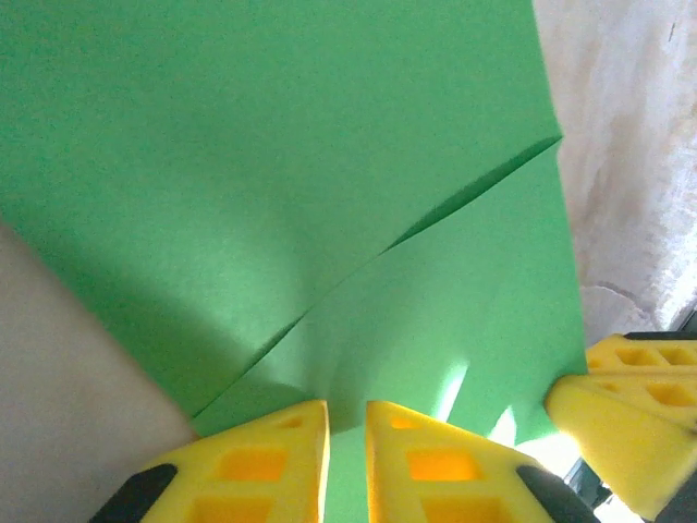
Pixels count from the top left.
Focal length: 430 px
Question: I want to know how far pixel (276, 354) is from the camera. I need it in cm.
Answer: 7.9

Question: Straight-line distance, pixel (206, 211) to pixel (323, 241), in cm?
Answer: 2.3

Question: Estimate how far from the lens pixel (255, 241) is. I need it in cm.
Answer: 7.0

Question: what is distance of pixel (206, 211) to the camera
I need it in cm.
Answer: 6.4

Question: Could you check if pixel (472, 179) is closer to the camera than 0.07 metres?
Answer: no

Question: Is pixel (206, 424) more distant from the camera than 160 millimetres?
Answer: no

